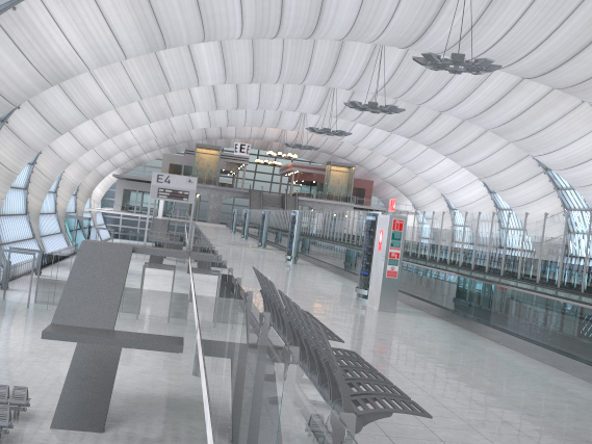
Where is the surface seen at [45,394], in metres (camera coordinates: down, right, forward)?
(5.51, -8.00, 29.70)

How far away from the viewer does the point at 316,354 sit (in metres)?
6.14

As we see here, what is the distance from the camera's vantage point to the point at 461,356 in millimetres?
11942

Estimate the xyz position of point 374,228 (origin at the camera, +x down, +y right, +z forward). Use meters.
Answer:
(0.13, 1.61, 18.95)

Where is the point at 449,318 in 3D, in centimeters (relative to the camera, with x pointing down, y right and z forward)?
(175, 279, 1668)

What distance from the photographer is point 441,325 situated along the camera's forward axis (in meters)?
15.8

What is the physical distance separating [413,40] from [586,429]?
43.2 metres

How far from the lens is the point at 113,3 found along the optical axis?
4284 cm

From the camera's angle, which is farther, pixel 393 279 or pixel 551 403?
pixel 393 279

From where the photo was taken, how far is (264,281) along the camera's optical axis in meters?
9.28

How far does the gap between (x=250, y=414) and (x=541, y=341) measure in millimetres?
9584

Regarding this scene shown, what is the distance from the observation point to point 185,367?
37866 millimetres

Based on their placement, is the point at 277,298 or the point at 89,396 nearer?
the point at 277,298

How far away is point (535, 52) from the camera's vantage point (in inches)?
1889

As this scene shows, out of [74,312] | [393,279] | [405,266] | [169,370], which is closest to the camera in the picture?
[393,279]

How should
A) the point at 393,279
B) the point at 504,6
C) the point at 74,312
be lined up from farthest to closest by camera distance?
the point at 504,6 → the point at 74,312 → the point at 393,279

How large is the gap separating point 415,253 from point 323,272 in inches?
148

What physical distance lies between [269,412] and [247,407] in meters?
0.87

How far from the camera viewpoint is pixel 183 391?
108ft

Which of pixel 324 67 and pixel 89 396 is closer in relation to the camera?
pixel 89 396

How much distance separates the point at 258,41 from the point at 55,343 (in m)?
28.3

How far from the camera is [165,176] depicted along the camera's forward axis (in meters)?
32.2

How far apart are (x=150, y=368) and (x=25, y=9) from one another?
17.3 meters
